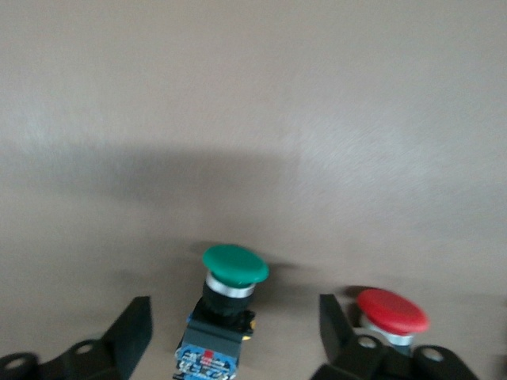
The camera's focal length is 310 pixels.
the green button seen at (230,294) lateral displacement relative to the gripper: Left 0.3 centimetres.
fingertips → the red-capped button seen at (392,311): 9.0 centimetres.
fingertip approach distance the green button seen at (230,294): 0.7 centimetres.
